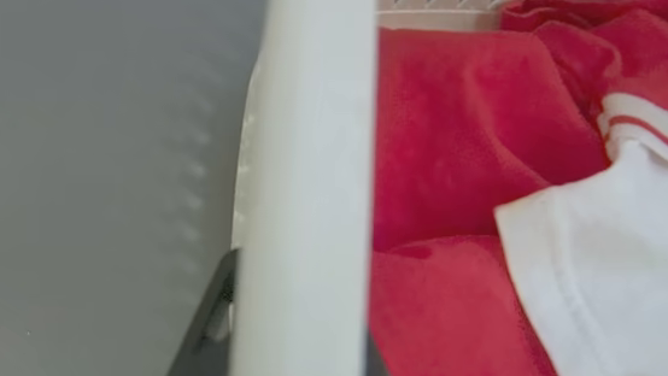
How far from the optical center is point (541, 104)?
0.657 ft

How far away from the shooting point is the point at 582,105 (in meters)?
0.21

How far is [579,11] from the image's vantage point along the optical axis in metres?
0.24

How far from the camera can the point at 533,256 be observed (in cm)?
18.4

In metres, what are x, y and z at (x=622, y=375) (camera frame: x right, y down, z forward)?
(0.088, 0.058, 0.188)

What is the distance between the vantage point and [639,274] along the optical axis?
0.19 metres

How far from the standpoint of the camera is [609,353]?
188 mm

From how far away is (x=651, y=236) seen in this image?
0.632ft

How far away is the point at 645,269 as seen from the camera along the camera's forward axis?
0.19 metres

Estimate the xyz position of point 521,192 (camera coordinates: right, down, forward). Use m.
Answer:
(0.058, 0.002, 0.196)

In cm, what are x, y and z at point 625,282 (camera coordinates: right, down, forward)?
(8.9, 2.9, 19.1)

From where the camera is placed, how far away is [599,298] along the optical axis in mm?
189
